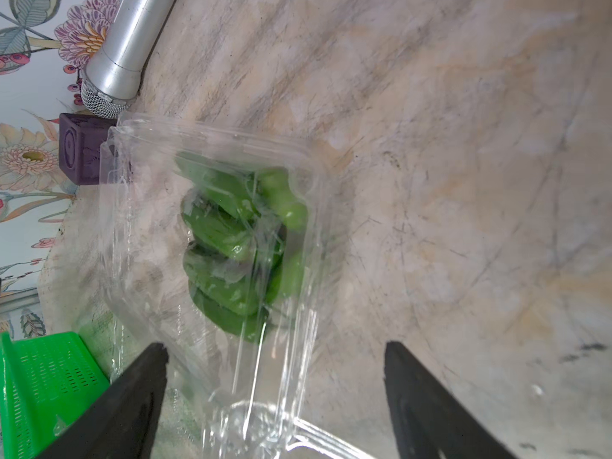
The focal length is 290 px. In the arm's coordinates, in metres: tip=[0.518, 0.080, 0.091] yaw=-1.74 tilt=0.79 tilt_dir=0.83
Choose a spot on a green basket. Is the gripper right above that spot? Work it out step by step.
Green basket: pixel (52, 381)
Spot straight below the gripper: (369, 295)
Offset right in the picture ≈ -0.394 m
Offset up in the picture ≈ -0.192 m
Picture right, in the arm's axes = (cos(yaw), sin(yaw)) = (cos(-1.74), sin(-1.74)) = (-0.168, -0.986)
Picture up, in the arm's axes = (-sin(yaw), cos(yaw)) = (0.986, -0.168)
Move = offset right × picture right + offset up × picture up = -0.394 × (-0.168, -0.986) + (-0.192) × (0.986, -0.168) = (-0.123, 0.421) m
Goal = tip + move = (0.518, 0.080) + (-0.123, 0.421) = (0.395, 0.501) m
Distance to move = √((-0.123)² + 0.421²) = 0.439 m
Lined up (within 0.02 m)? 0.439 ≥ 0.02, so no
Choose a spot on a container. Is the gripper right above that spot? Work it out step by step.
Container: pixel (217, 246)
Spot straight below the gripper: (369, 295)
Offset right in the picture ≈ -0.083 m
Offset up in the picture ≈ 0.018 m
Picture right, in the arm's axes = (cos(yaw), sin(yaw)) = (cos(-1.74), sin(-1.74)) = (-0.168, -0.986)
Picture up, in the arm's axes = (-sin(yaw), cos(yaw)) = (0.986, -0.168)
Move = offset right × picture right + offset up × picture up = -0.083 × (-0.168, -0.986) + 0.018 × (0.986, -0.168) = (0.032, 0.079) m
Goal = tip + move = (0.518, 0.080) + (0.032, 0.079) = (0.550, 0.159) m
Distance to move = √(0.032² + 0.079²) = 0.085 m
Lined up (within 0.02 m)? 0.085 ≥ 0.02, so no
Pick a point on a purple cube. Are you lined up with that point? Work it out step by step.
Purple cube: pixel (83, 130)
Spot straight below the gripper: (369, 295)
Offset right in the picture ≈ -0.256 m
Offset up in the picture ≈ 0.098 m
Picture right, in the arm's axes = (cos(yaw), sin(yaw)) = (cos(-1.74), sin(-1.74)) = (-0.168, -0.986)
Picture up, in the arm's axes = (-sin(yaw), cos(yaw)) = (0.986, -0.168)
Move = offset right × picture right + offset up × picture up = -0.256 × (-0.168, -0.986) + 0.098 × (0.986, -0.168) = (0.140, 0.236) m
Goal = tip + move = (0.518, 0.080) + (0.140, 0.236) = (0.658, 0.316) m
Distance to move = √(0.140² + 0.236²) = 0.274 m
Lined up (within 0.02 m)? 0.274 ≥ 0.02, so no
